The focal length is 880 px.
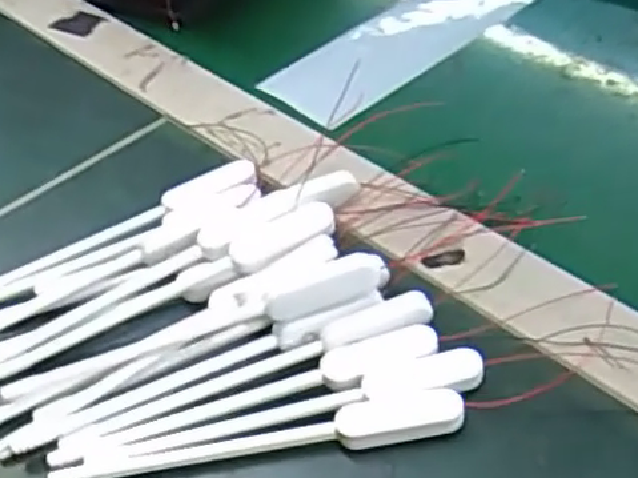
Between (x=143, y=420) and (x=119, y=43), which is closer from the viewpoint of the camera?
(x=143, y=420)

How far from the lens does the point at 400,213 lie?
38.5 centimetres

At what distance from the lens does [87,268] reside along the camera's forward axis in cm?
37.7

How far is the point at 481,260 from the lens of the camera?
365mm

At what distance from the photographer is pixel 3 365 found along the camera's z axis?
1.145 feet

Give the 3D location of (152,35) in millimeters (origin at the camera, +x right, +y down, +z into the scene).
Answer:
(-96, -118, 520)

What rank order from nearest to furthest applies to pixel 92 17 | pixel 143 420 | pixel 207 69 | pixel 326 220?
pixel 143 420
pixel 326 220
pixel 207 69
pixel 92 17

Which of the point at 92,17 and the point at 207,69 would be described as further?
the point at 92,17

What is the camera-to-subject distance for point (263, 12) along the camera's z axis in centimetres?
52.8

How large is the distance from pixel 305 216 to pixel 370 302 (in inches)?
1.87

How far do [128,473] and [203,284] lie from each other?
83mm

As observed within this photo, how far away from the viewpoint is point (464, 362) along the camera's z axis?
31.9cm

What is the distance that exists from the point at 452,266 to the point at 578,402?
81 millimetres

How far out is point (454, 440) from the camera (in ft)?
1.00

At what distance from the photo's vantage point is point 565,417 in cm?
30.8

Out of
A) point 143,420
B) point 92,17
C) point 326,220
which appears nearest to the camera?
point 143,420

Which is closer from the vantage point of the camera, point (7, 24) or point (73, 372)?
point (73, 372)

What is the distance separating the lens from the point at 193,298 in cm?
36.3

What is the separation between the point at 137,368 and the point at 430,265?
12.5 cm

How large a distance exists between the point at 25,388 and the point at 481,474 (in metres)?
0.17

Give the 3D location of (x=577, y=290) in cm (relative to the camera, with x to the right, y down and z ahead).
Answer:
(10.5, 2.1, 34.8)

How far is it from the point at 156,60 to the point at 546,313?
275 mm

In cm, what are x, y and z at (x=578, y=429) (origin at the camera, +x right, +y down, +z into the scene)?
(9.3, 6.8, 30.4)
